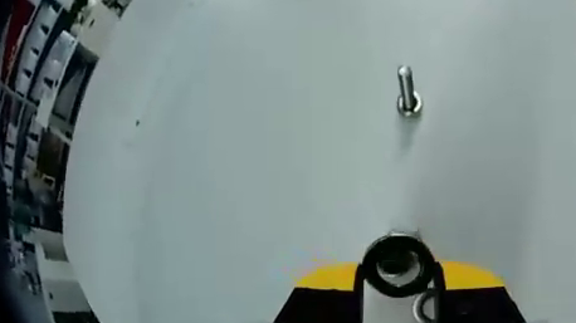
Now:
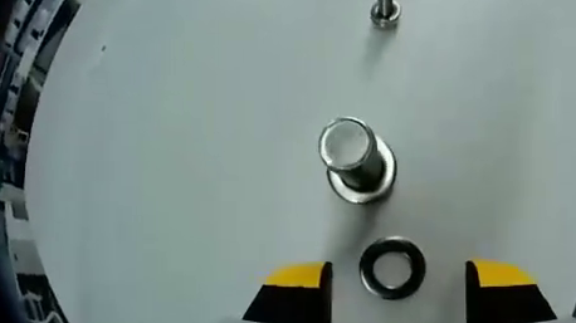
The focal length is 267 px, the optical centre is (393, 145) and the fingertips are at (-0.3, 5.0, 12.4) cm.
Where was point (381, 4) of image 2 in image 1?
[405, 98]
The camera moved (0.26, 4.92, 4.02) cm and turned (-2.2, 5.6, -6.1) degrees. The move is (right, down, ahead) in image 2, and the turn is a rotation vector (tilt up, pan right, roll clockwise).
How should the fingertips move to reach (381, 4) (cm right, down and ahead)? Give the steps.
Match in image 1: (405, 98)
Lens distortion: too large to triangulate
Depth by eye ~ 15.0 cm
Right of the camera ~ -0.8 cm
Down from the camera ~ -8.8 cm
Offset = (right, down, depth) - fingertips = (-0.8, -8.8, 15.0) - (-0.3, 5.0, 12.4) = (-0.5, -13.8, 2.6) cm
Would the fingertips close on that exact spot? no
